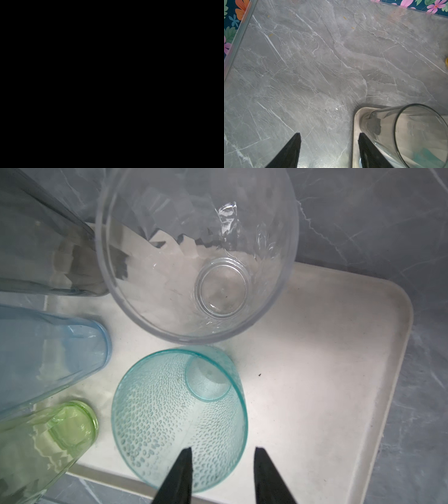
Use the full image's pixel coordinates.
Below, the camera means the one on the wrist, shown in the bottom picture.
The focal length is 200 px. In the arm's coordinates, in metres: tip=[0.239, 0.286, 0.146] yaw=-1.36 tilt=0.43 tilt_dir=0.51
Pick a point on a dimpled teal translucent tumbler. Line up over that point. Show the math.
Dimpled teal translucent tumbler: at (169, 419)
Where the gripper would land: (234, 384)
Offset right in the image ≈ -0.051 m
Offset up in the image ≈ -0.014 m
Image right, in the arm's axes = (cos(yaw), sin(yaw)) = (cos(-1.36), sin(-1.36)) = (0.209, -0.978)
Image up, in the arm's axes = (-sin(yaw), cos(yaw)) = (0.978, 0.209)
Move = offset right × image right + offset up × image up = -0.051 × (0.209, -0.978) + (-0.014) × (0.978, 0.209) = (-0.024, 0.047) m
Goal = tip + move = (0.239, 0.286) + (-0.024, 0.047) = (0.215, 0.333) m
Length of the move = √((-0.024)² + 0.047²) = 0.053 m
Lined up already (within 0.02 m)? 0.053 ≥ 0.02, so no
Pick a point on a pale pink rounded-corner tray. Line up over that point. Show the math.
Pale pink rounded-corner tray: at (326, 355)
Where the gripper would land: (234, 384)
Offset right in the image ≈ 0.096 m
Offset up in the image ≈ 0.031 m
Image right, in the arm's axes = (cos(yaw), sin(yaw)) = (cos(-1.36), sin(-1.36)) = (0.209, -0.978)
Image up, in the arm's axes = (-sin(yaw), cos(yaw)) = (0.978, 0.209)
Move = offset right × image right + offset up × image up = 0.096 × (0.209, -0.978) + 0.031 × (0.978, 0.209) = (0.050, -0.087) m
Goal = tip + move = (0.239, 0.286) + (0.050, -0.087) = (0.289, 0.199) m
Length of the move = √(0.050² + (-0.087)²) = 0.100 m
Lined up already (within 0.02 m)? 0.100 ≥ 0.02, so no
